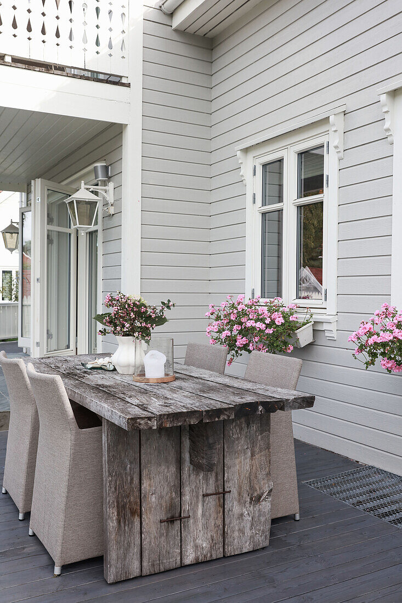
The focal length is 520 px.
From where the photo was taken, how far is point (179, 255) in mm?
5102

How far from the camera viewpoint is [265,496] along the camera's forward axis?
242 centimetres

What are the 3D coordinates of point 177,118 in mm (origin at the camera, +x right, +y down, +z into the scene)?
(-221, -1754, 5023)

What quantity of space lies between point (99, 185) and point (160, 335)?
172 centimetres

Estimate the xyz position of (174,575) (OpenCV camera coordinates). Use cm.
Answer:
(-11, 115, 219)

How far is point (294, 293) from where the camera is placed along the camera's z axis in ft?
13.6

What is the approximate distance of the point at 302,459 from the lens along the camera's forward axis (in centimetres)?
365

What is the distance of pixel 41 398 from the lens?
7.48ft

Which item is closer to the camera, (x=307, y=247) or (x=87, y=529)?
(x=87, y=529)

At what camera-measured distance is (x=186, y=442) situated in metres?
2.27

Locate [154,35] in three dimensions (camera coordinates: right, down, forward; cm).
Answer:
(-43, -246, 485)

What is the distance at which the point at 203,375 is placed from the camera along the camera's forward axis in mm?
2852

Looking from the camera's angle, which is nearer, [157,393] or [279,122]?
[157,393]

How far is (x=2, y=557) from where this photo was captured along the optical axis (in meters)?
2.30

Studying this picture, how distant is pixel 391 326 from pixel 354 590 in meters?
1.45

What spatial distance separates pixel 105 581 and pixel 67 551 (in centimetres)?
20

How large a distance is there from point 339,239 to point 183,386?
5.88 ft

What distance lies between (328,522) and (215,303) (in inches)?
109

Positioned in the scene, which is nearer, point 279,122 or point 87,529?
point 87,529

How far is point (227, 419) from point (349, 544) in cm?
94

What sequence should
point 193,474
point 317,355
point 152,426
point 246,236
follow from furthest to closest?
point 246,236 > point 317,355 > point 193,474 > point 152,426

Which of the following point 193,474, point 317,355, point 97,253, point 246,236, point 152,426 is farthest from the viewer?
point 97,253

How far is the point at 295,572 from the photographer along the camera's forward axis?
2.20 metres
